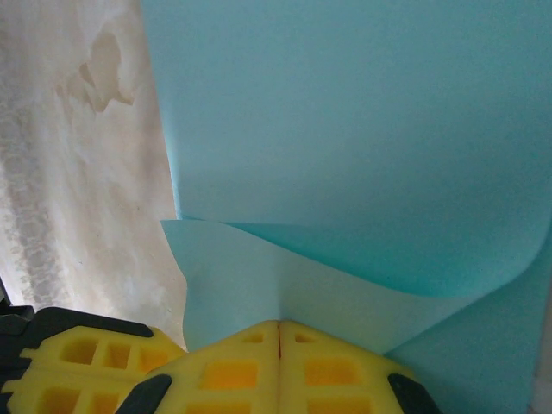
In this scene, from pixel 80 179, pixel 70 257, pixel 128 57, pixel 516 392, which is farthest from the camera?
pixel 70 257

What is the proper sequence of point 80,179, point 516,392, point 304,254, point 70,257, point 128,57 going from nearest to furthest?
point 516,392, point 304,254, point 128,57, point 80,179, point 70,257

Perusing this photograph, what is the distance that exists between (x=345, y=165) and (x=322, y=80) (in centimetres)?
1.7

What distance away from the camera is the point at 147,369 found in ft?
0.39

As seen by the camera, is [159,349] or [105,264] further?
[105,264]

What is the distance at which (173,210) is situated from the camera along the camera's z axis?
0.12 metres

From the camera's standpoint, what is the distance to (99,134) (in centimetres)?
14.7

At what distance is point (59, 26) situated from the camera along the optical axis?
149 mm

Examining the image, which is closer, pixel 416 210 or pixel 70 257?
pixel 416 210

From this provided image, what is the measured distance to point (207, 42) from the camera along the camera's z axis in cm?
8.7

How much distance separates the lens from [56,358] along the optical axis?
0.343ft

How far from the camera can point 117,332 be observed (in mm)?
121

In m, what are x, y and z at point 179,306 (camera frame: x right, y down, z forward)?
(-0.038, 0.038, 0.133)

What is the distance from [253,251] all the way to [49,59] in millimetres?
156

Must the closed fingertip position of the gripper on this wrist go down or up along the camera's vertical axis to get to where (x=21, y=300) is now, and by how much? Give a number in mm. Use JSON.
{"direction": "down", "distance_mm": 82}

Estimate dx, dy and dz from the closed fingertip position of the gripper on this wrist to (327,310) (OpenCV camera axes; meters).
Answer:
(0.011, -0.012, -0.014)

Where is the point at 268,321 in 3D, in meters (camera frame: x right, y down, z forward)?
(-0.002, 0.029, 0.089)

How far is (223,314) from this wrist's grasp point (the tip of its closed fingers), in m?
0.03

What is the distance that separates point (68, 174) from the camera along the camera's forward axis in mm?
189

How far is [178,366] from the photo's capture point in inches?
2.65

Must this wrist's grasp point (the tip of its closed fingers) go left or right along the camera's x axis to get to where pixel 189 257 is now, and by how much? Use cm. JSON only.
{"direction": "left", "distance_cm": 3.1}

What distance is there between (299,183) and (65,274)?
0.783 feet

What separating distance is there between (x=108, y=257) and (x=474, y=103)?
0.18 m

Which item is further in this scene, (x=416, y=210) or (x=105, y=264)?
(x=105, y=264)

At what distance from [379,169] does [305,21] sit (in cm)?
3.3

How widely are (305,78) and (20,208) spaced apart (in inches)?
13.07

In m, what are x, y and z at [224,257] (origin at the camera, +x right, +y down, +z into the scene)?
(-0.016, 0.014, 0.103)
